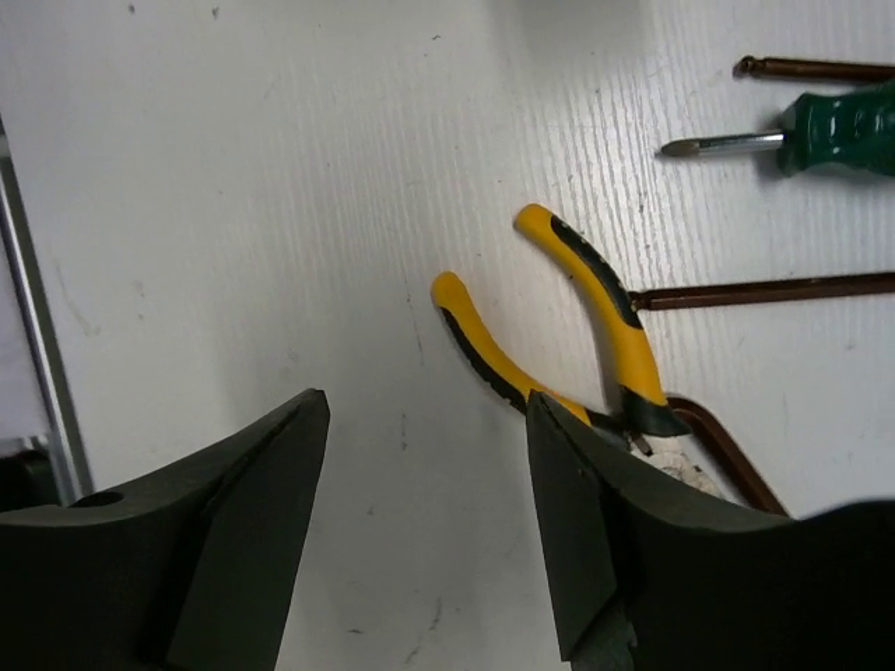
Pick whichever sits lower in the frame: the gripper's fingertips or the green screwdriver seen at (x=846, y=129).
The gripper's fingertips
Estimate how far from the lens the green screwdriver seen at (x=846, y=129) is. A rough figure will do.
17 cm
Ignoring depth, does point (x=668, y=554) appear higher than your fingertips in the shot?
No
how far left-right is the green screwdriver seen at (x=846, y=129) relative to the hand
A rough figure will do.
Right 13 cm
